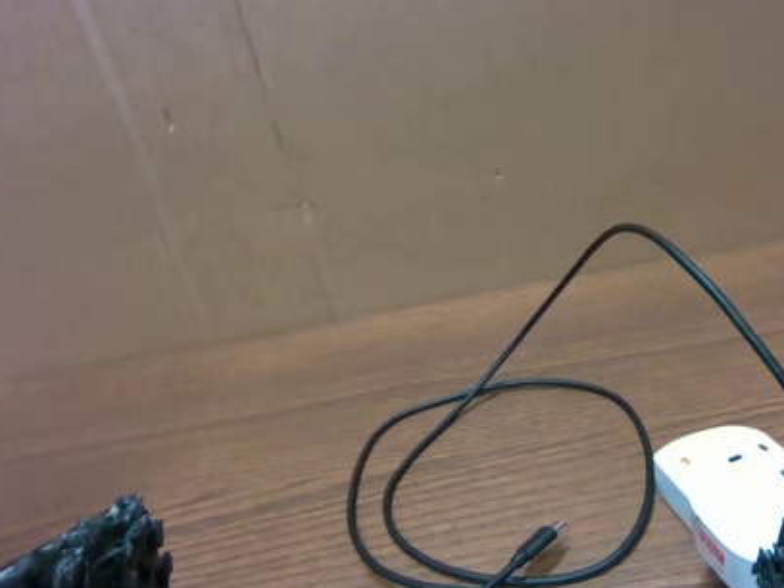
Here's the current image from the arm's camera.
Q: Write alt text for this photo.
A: A black cable lies coiled on a wooden surface beside a white socket strip, with dark gripper tips at the edges.
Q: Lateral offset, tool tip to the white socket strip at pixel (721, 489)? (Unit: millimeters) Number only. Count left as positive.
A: -106
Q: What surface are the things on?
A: They are on a brown surface with a wood grain.
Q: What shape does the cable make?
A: It makes rounded, overlapping loops, with one length arching up to the right.
